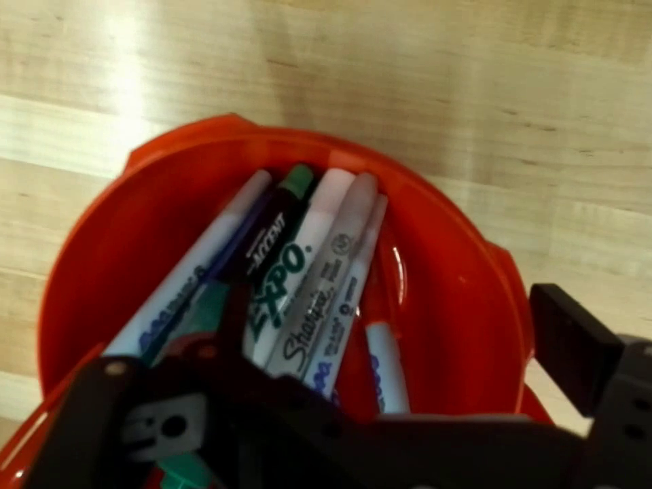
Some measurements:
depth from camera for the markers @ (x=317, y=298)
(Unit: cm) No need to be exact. 16 cm
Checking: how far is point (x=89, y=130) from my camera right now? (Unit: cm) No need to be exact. 20 cm
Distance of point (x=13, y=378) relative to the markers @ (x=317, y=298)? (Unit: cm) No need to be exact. 17 cm
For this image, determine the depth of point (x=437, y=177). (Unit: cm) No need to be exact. 20 cm
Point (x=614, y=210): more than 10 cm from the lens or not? Yes
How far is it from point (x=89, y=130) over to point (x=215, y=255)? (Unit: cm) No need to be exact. 9 cm
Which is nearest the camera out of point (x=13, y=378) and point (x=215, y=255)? Point (x=215, y=255)
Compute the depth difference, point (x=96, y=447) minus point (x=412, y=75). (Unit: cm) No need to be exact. -11 cm
